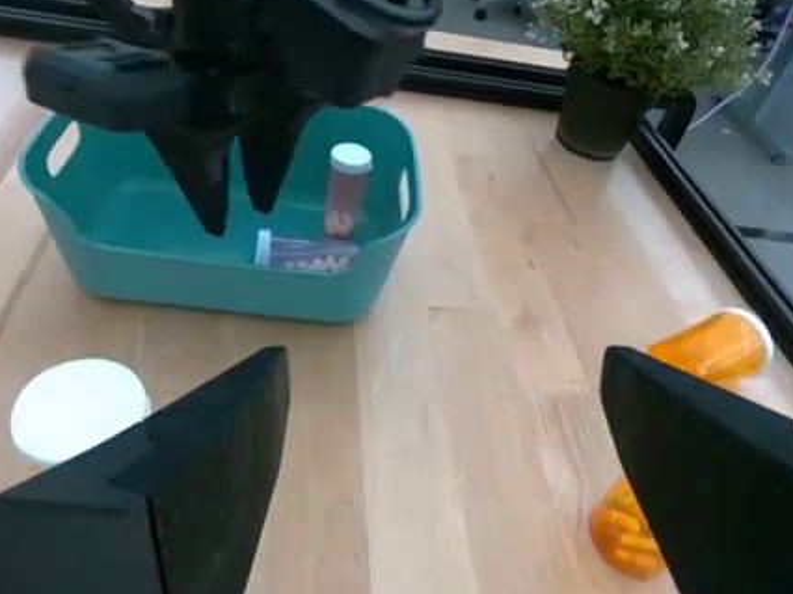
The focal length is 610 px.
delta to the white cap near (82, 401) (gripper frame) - left: 12.1 centimetres, down: 6.7 centimetres, forward: 9.0 centimetres
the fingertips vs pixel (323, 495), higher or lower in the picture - higher
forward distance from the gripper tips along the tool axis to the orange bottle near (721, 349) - 21.4 centimetres
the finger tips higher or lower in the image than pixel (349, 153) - lower
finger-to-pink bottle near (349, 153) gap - 28.8 centimetres
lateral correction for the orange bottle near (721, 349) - right
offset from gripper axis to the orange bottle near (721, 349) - right: 18.4 centimetres, down: 11.3 centimetres
